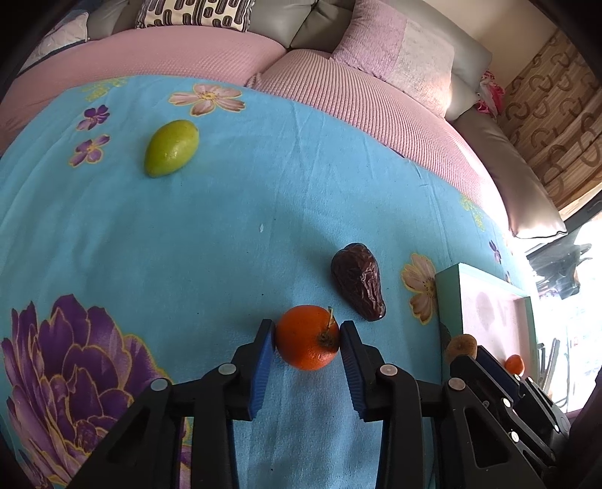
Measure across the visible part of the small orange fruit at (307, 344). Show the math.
Actual size ≈ 3.6 cm
Endpoints: (307, 304), (307, 371)
Size in the image = 371 - 304 = 67 px
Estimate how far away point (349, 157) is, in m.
0.228
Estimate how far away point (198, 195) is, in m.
0.147
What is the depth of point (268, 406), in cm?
11.0
